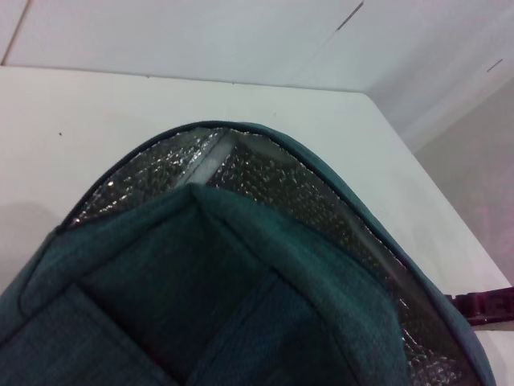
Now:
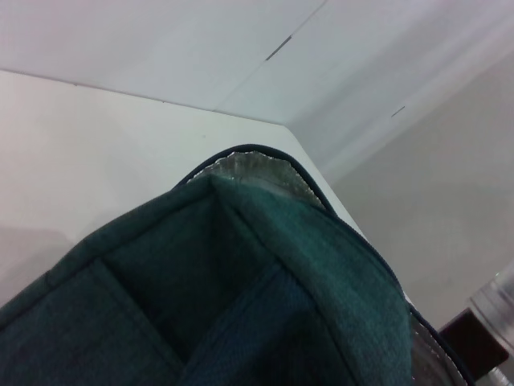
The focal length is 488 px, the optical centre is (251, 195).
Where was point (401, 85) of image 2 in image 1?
[495, 38]
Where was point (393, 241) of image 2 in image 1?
[493, 206]
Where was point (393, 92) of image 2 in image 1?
[485, 46]
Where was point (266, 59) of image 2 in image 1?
[335, 29]
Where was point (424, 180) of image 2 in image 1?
out of view
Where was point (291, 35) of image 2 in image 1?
[360, 1]
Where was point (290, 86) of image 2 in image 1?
[365, 53]
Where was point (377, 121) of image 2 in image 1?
[470, 78]
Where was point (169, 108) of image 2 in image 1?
[239, 88]
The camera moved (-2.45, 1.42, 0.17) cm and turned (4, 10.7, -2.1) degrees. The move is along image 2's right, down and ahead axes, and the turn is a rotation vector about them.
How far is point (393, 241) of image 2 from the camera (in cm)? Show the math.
Match in image 1: (493, 206)
Lens distortion: small
Corrected for the turn = (493, 206) rotated by (-4, -10.7, 2.1) degrees = (388, 245)
Shift in x = 388 - 393 = -5 px, too small to triangulate
Estimated depth: about 160.6 cm
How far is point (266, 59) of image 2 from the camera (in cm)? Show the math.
Match in image 1: (335, 29)
Lens distortion: small
Corrected for the turn = (335, 29) rotated by (-4, -10.7, 2.1) degrees = (247, 70)
Shift in x = 247 - 266 = -19 px
Pixels from centre = 247 - 251 = -4 px
Depth = (focal length * move right - pixels from centre * move ahead) / shift = (488 * (-2.45) - (-4) * 0.17) / (-19) = (-1195.6 - (-0.68)) / (-19) = -1194.92 / (-19) = 62.9 cm
